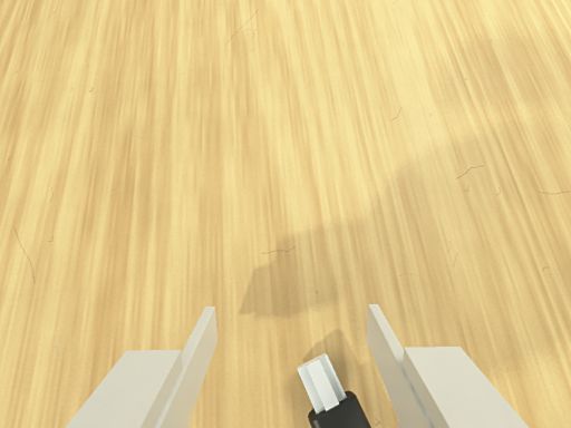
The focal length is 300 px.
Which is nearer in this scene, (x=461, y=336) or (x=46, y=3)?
(x=461, y=336)

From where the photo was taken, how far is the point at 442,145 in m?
0.150

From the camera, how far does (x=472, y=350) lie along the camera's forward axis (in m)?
0.117

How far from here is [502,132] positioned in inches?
6.00

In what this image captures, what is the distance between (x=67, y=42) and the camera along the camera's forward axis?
0.571 feet

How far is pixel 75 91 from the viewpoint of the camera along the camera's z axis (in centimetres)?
16.2

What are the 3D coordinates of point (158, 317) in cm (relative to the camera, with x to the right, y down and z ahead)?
(-5.1, 4.1, 12.2)

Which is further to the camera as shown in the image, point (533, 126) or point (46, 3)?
point (46, 3)

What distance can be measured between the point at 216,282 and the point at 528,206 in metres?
0.143

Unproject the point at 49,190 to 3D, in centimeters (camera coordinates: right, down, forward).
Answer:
(-11.0, -1.1, 14.2)

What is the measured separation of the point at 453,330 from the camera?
12.0cm

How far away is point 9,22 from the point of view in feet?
0.590

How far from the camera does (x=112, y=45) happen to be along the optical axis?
17.3cm

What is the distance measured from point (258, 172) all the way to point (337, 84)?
67 millimetres

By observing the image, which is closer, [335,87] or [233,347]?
[233,347]

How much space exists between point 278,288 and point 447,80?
14.2cm

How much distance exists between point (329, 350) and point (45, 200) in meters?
0.142
